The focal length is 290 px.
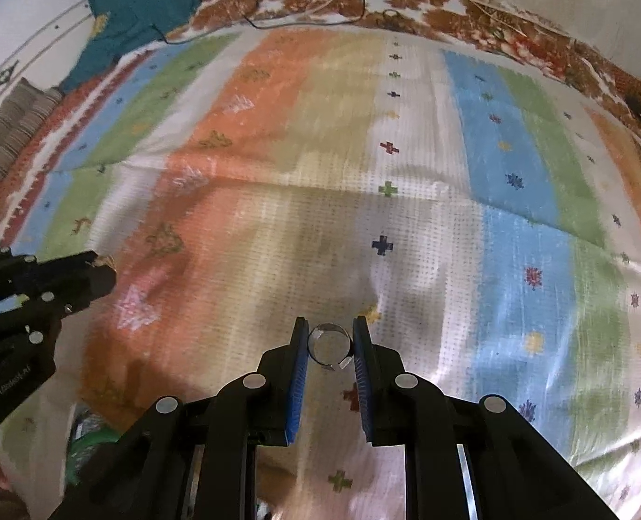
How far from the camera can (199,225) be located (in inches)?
9.42

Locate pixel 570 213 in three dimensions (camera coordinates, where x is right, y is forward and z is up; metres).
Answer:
(0.279, 0.230, 0.053)

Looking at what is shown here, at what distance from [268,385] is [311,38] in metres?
0.527

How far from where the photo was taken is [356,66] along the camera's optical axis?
1.132 feet

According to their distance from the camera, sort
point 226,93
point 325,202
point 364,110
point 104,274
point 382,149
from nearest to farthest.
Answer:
1. point 104,274
2. point 325,202
3. point 382,149
4. point 364,110
5. point 226,93

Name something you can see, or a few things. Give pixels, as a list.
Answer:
- striped fabric roll (3, 141)
- plain silver ring (331, 345)

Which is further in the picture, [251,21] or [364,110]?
[251,21]

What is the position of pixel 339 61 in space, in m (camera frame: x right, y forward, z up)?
(0.024, 0.352, 0.294)

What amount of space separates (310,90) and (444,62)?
24.5 cm

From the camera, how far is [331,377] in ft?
0.594

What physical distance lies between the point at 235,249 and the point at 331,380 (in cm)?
12.6

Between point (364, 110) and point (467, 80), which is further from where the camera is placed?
point (467, 80)

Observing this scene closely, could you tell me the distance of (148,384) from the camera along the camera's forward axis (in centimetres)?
18.2

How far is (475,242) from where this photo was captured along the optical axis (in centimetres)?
21.3

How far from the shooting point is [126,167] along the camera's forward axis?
27.1cm

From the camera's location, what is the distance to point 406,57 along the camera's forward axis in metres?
0.361

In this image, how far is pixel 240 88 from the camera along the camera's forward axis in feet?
1.080

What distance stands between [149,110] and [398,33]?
0.461m
